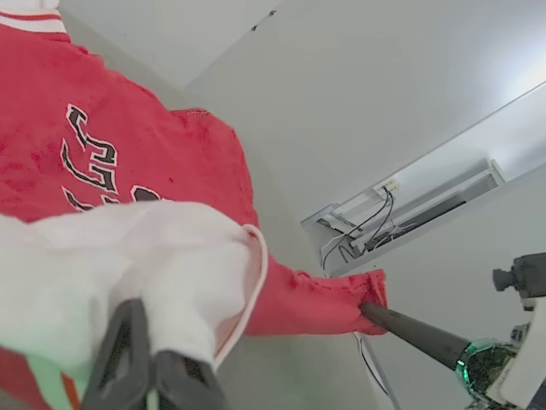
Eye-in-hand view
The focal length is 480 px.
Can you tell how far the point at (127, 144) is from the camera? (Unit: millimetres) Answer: 357 millimetres
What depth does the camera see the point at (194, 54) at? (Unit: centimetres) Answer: 82.7 centimetres
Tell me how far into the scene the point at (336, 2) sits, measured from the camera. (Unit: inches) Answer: 35.6 inches
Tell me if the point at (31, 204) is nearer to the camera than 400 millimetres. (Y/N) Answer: Y
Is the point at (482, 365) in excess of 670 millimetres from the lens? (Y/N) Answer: N
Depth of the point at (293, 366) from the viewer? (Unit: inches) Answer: 17.9 inches
